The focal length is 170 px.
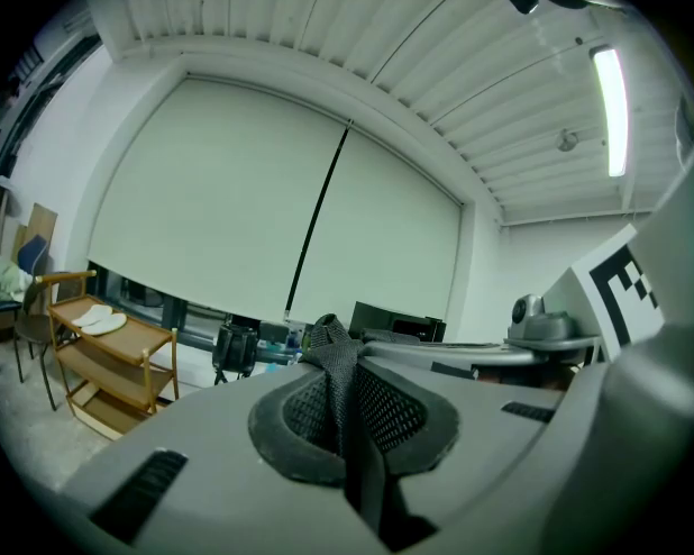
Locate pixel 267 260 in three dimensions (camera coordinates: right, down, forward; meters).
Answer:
(-0.516, -0.112, 1.047)

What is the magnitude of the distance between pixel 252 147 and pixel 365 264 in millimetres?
1231

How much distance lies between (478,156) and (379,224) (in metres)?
1.523

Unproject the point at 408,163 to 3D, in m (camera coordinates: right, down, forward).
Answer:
(0.632, -1.179, 1.496)

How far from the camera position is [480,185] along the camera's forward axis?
1702 mm

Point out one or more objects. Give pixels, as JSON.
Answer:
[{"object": "black webbing strap", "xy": [345, 374]}]

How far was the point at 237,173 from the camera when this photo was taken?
919mm

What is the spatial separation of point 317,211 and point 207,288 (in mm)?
900

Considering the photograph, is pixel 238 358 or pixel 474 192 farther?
pixel 474 192

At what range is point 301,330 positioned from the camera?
5.101 feet

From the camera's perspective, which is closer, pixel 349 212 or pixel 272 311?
pixel 272 311

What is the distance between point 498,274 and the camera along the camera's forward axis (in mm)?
2106

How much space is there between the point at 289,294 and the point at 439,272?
5.079 feet

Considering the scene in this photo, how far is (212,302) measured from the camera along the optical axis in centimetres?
91.2

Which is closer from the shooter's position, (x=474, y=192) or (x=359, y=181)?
(x=359, y=181)

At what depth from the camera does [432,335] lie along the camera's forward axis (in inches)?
35.07

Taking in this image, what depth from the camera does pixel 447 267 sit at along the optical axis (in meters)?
1.796

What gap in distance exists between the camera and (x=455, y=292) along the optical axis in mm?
1782
